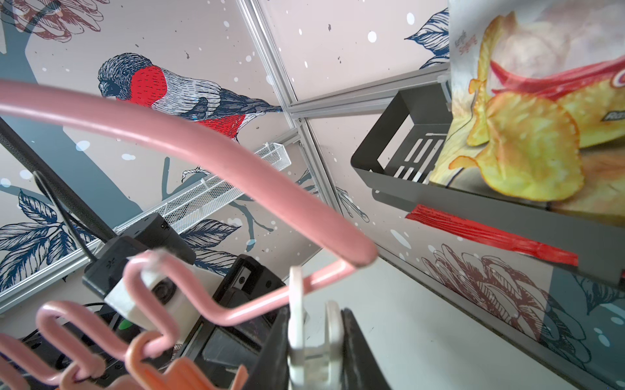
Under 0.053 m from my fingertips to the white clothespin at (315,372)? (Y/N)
Y
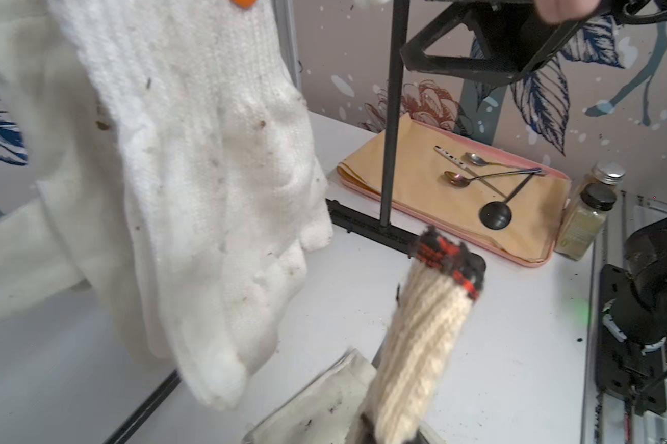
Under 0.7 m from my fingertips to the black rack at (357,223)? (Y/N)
Y
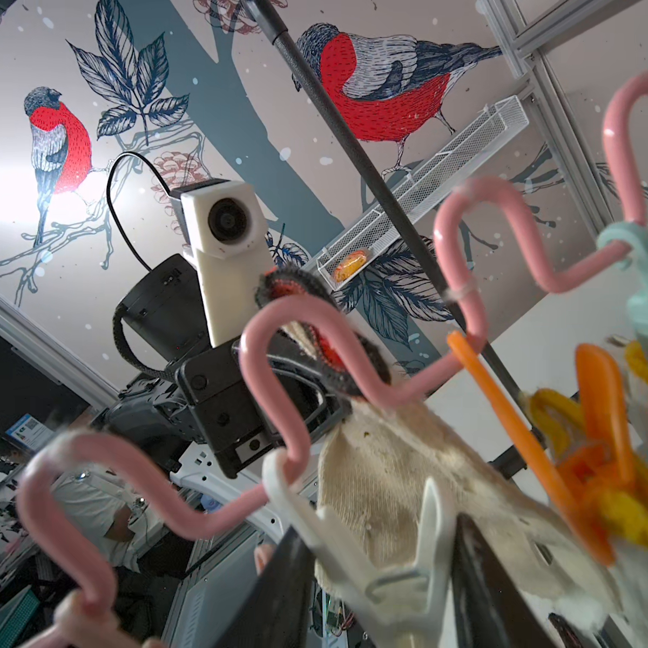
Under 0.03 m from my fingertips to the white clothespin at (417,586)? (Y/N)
Y
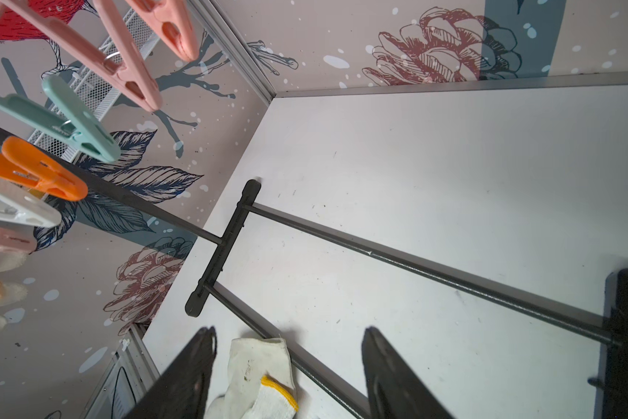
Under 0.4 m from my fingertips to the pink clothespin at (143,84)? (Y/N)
Y
